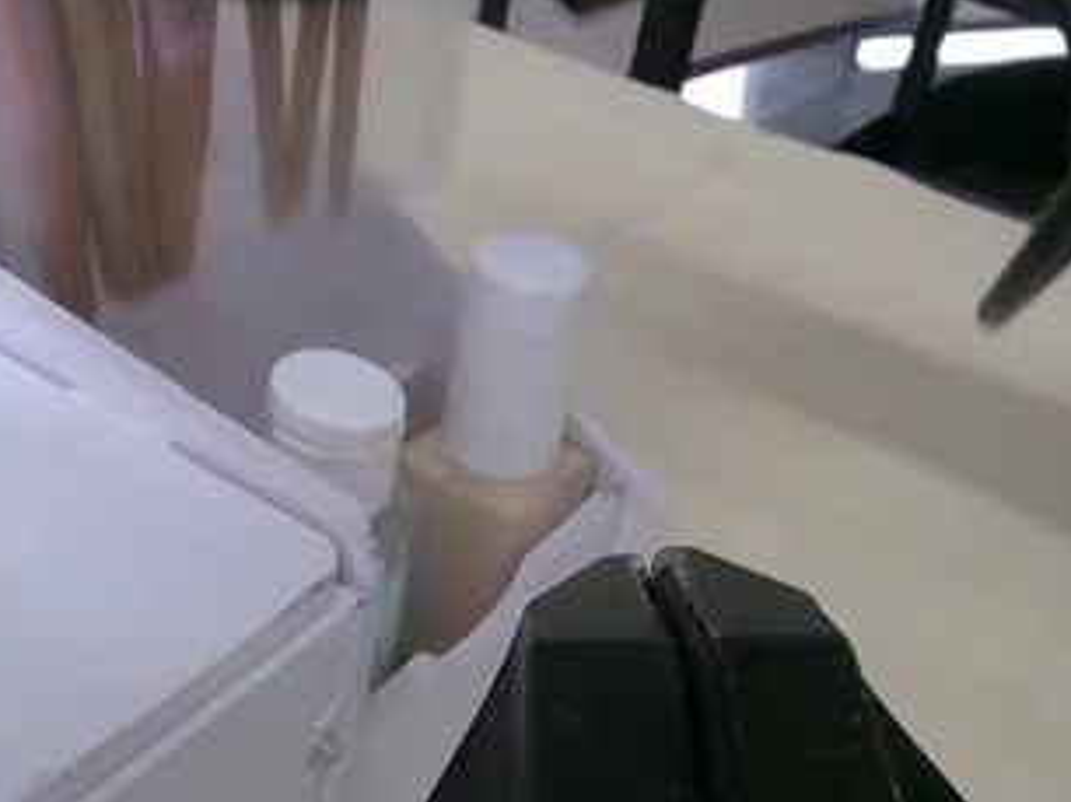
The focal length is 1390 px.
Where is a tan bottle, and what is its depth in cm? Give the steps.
Position in the image: (498, 478)
Edges: (498, 236), (498, 600)
Apparent span = 600 - 236 = 364 px
True span ≈ 7.3 cm
Distance from the camera = focal length × true span / apparent span = 1390 × 7.3 / 364 = 27.9 cm
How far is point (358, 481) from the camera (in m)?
0.222
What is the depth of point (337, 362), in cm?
22.5
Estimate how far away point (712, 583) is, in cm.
8.5
